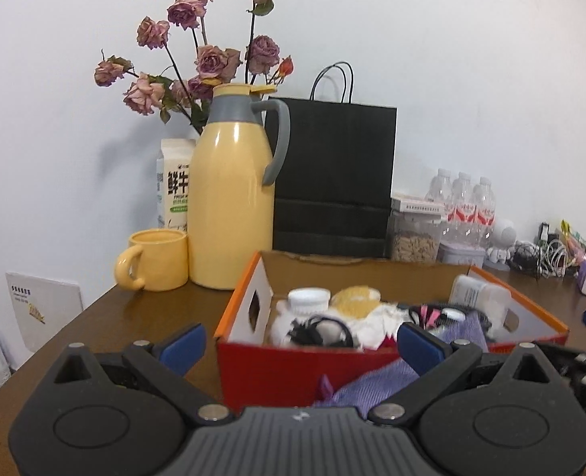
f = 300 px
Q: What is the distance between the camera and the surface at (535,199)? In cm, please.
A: 66.5 cm.
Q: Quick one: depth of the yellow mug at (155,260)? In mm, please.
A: 405 mm.
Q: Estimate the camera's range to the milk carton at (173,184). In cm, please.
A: 49.1 cm.
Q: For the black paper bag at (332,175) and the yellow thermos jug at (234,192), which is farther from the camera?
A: The black paper bag.
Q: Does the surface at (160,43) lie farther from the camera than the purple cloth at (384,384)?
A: Yep.
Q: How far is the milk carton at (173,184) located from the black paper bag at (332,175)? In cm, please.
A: 29.2 cm.
